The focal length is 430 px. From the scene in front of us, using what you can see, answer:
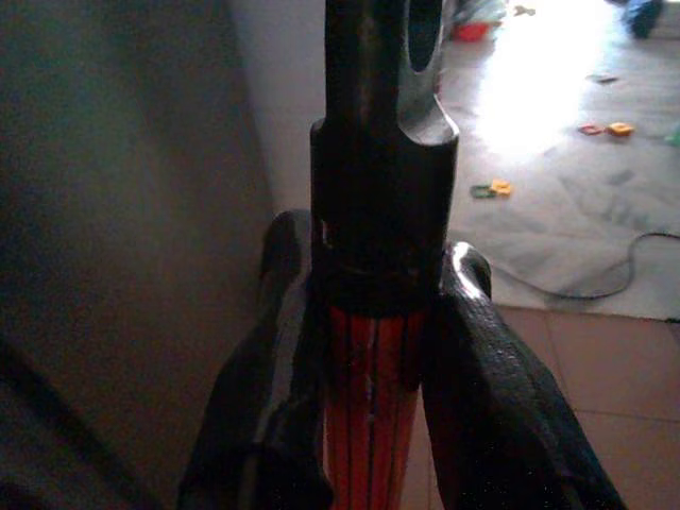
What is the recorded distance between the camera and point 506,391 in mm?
60

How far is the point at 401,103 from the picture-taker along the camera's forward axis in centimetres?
6.0

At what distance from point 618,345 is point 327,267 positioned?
104.0 centimetres

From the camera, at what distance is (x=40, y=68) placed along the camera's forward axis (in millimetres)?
346

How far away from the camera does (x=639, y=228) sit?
3.991ft

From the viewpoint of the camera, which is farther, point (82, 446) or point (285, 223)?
point (82, 446)

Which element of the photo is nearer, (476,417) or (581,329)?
(476,417)

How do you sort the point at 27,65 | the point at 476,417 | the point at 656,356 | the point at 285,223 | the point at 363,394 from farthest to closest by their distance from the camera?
the point at 656,356 → the point at 27,65 → the point at 285,223 → the point at 363,394 → the point at 476,417

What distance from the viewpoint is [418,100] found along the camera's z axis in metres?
0.061

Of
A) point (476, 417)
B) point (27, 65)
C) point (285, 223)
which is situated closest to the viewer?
point (476, 417)

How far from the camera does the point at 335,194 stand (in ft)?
0.217

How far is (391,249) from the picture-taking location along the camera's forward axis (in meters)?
0.066

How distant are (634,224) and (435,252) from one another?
1.421 metres

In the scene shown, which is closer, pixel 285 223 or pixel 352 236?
pixel 352 236

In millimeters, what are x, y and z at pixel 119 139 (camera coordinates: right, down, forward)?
(-225, -115, 435)

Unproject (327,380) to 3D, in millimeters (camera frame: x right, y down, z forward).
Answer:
(-3, 26, 88)

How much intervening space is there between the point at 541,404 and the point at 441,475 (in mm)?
26

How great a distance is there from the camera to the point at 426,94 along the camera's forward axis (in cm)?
6.2

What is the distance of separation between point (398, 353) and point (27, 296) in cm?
36.7

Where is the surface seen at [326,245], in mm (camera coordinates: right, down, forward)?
(-3, -1, 71)

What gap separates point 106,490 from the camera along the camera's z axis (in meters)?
0.482
